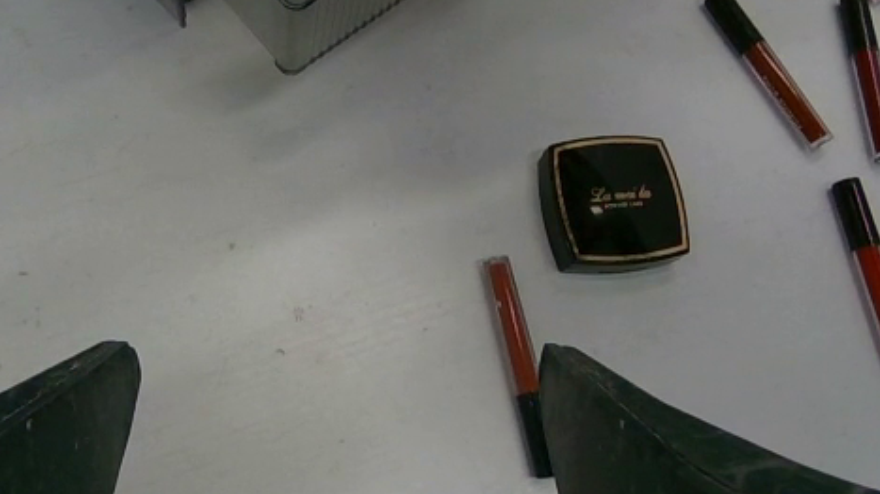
If the gripper was sweeping rightward in the camera view to line up with the black square compact at (619, 204) and stopped now, which describes its error, stopped short or overshot?
A. overshot
B. stopped short
B.
Suppose the wrist-camera picture is spun 180 degrees. Of the red-and-black tube at (517, 355) or the black square compact at (619, 204), which ends up closer to the image's bottom?
A. the red-and-black tube
B. the black square compact
B.
